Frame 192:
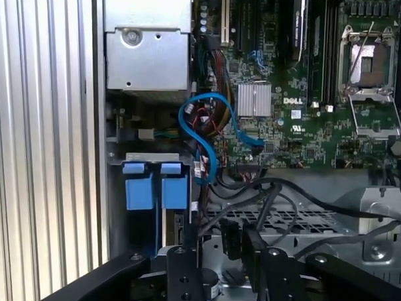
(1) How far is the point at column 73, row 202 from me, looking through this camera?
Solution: around 364 mm
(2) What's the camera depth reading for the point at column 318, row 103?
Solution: around 339 mm
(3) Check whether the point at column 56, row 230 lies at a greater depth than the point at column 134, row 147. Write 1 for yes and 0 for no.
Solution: 1
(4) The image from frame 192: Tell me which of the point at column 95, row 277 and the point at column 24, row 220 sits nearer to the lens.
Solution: the point at column 95, row 277
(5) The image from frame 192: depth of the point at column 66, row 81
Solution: around 354 mm
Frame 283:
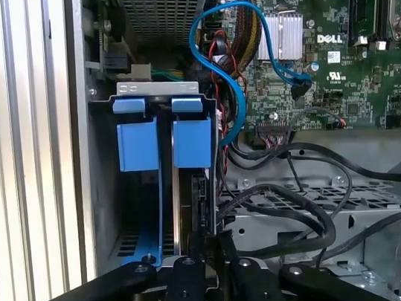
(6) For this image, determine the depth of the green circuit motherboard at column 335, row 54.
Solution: around 307 mm
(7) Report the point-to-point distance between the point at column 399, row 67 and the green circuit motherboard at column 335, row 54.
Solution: around 73 mm
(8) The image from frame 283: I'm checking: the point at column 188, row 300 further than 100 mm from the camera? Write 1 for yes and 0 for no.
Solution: 0
